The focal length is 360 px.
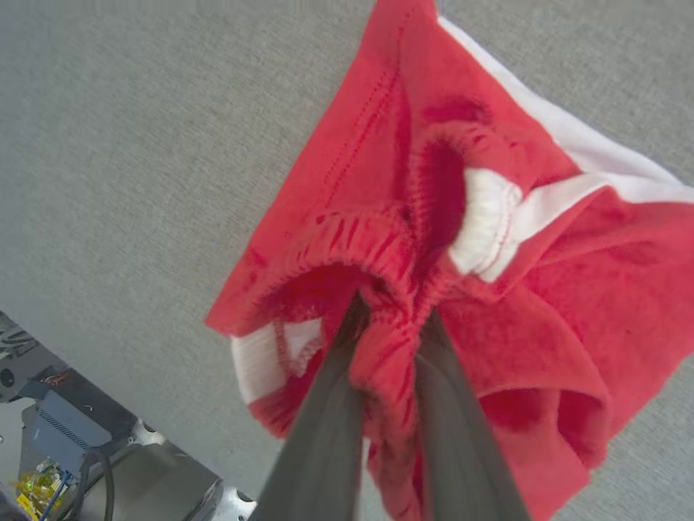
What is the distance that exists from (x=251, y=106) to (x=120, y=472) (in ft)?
1.187

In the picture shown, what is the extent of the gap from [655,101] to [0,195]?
0.318 m

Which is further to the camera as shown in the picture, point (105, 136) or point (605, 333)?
point (105, 136)

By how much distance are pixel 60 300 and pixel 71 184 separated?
6.7 cm

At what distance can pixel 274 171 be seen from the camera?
15.9 centimetres

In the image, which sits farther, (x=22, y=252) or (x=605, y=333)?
(x=22, y=252)

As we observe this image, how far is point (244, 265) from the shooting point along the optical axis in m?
0.164

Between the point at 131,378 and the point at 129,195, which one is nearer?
the point at 129,195

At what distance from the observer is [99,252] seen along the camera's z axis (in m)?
0.190

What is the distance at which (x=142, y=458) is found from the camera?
0.363 metres

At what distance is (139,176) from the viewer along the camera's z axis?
0.176 m

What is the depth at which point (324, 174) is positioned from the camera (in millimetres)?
151

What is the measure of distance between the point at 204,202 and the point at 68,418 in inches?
18.21

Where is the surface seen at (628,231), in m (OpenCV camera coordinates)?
(0.102, -0.011, 0.119)

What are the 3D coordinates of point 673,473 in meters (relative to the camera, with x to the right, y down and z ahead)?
(0.137, 0.090, 0.135)

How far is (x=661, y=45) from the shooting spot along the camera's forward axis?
124 mm

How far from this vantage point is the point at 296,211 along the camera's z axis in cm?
15.6

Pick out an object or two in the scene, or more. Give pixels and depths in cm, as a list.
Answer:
- shorts [566, 289]: 12.7 cm
